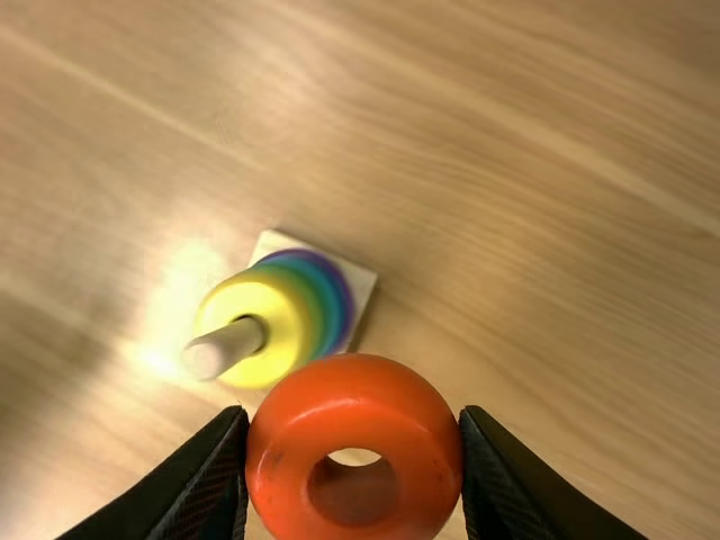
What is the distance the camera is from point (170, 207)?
0.318m

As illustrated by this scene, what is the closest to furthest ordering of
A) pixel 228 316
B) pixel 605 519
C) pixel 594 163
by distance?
pixel 605 519
pixel 228 316
pixel 594 163

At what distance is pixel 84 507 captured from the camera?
0.325 meters

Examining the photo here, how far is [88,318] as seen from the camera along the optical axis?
321 mm

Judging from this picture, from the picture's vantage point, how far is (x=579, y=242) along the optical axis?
12.18 inches

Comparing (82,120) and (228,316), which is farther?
(82,120)

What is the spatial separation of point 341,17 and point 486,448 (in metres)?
0.319

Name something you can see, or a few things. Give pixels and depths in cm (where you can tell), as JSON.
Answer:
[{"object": "orange ring", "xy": [357, 394]}, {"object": "peg", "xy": [226, 348], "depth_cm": 13.7}]

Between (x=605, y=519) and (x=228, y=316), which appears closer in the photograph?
(x=605, y=519)

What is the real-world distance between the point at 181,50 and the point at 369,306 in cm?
23.1

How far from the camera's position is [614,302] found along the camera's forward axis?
0.310 meters

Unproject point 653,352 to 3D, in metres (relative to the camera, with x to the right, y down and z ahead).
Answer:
(0.215, 0.058, 0.310)

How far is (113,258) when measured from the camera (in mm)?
320

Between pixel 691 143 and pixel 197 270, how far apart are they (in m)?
0.364

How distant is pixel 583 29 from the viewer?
0.305 meters

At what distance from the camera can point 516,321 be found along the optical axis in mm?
312

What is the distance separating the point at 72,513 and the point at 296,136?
0.328m

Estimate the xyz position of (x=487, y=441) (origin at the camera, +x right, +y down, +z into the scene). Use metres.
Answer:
(0.023, 0.029, 0.074)
